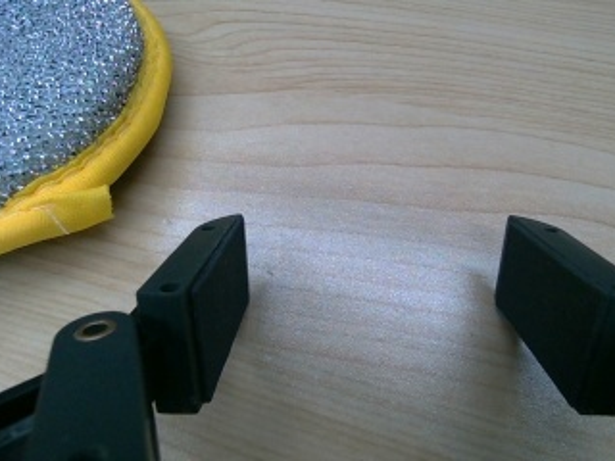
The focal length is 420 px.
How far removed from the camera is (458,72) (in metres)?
0.144

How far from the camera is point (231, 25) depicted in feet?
0.530

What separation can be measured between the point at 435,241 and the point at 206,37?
114 millimetres

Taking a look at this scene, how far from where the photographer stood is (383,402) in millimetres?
96

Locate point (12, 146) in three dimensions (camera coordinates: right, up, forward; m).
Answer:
(-0.067, 0.019, 0.100)

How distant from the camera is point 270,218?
0.396 feet

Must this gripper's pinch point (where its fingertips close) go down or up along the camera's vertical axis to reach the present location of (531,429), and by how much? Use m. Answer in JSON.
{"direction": "down", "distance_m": 0.039}

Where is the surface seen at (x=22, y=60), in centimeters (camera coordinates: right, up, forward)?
(-7.4, 4.4, 11.4)

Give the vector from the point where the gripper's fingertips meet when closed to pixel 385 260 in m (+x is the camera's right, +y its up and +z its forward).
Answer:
(0.004, -0.002, 0.001)

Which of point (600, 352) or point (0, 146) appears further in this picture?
point (0, 146)

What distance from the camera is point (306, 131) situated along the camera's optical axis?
0.135m

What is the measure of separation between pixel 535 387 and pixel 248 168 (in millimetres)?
97

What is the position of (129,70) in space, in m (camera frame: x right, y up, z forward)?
(-0.048, 0.043, 0.116)

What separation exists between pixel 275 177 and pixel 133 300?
5.2 cm

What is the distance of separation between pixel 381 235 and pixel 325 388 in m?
0.043

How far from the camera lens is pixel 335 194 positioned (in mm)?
123

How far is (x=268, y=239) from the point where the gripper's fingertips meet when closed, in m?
0.029

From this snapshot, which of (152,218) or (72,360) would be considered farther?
(152,218)

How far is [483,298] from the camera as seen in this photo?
4.17 inches

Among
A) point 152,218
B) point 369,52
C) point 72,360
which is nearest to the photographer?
point 72,360

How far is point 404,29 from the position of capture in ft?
0.512

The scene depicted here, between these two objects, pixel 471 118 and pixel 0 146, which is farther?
pixel 471 118

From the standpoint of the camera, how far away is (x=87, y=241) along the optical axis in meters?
0.121

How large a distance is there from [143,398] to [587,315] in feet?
0.214

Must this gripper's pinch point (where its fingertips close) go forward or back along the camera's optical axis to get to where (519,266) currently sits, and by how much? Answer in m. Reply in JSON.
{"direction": "back", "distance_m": 0.029}

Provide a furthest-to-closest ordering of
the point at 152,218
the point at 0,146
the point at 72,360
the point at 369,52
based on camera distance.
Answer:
the point at 369,52 > the point at 152,218 > the point at 0,146 > the point at 72,360

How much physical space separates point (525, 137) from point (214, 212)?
10.0 cm
